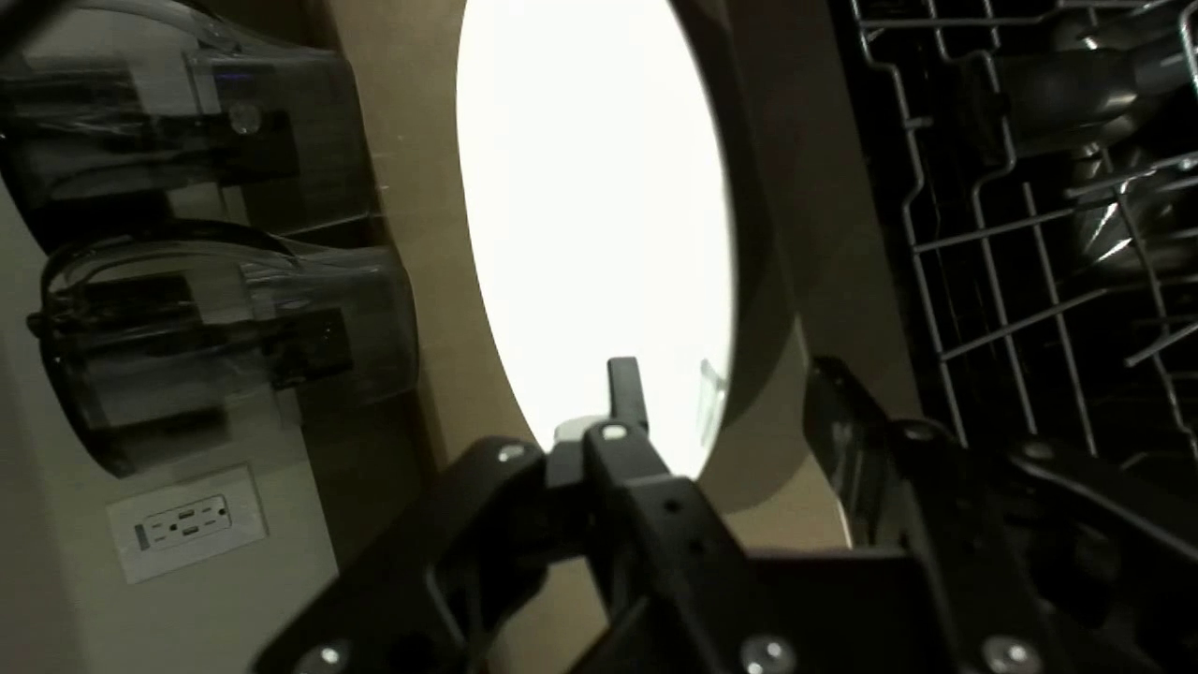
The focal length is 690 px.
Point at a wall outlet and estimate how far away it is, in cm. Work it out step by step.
Location: (184, 522)
Edge pixels: (174, 484), (200, 560)
Size in the image = sqrt((200 - 174)^2 + (560 - 484)^2) = 80 px
Real size: about 7.8 cm
Distance from the camera = focal length * real size / size in the image = 690 * 7.8 / 80 = 67.3 cm
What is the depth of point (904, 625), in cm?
8.3
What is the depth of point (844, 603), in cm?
8.7
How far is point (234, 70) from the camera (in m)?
0.563
